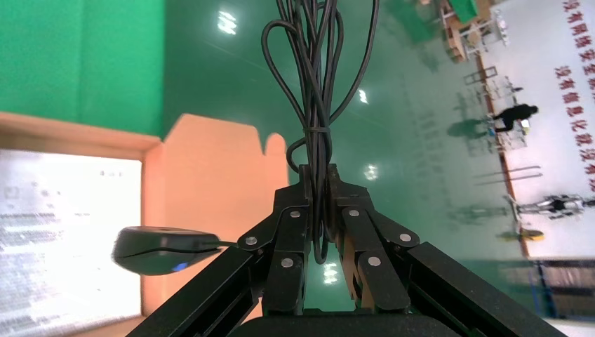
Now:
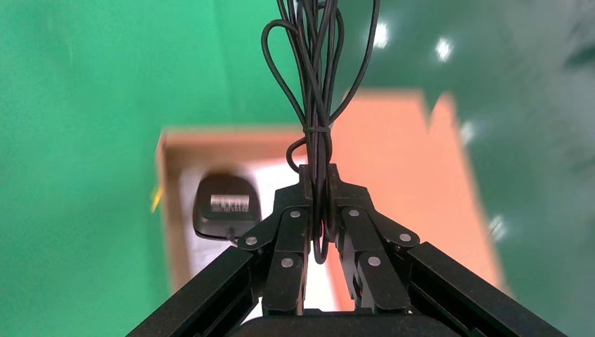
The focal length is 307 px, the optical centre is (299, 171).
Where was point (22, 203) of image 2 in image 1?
out of view
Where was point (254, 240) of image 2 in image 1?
on the gripper
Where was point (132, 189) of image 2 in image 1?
out of view
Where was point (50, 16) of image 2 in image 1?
out of view
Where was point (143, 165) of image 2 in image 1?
out of view
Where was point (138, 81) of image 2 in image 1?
out of view
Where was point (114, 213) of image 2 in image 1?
out of view
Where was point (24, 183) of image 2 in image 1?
out of view
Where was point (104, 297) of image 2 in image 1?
out of view
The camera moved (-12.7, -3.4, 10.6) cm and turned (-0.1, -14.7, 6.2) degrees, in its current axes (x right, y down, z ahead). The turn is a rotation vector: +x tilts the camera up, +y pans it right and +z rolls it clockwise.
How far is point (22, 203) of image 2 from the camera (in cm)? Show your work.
Same point in image 1: out of view, so can't triangulate
Depth ≈ 23.9 cm
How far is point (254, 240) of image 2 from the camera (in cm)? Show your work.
Same point in image 1: it moves with the camera, so can't triangulate
Depth ≈ 10.3 cm
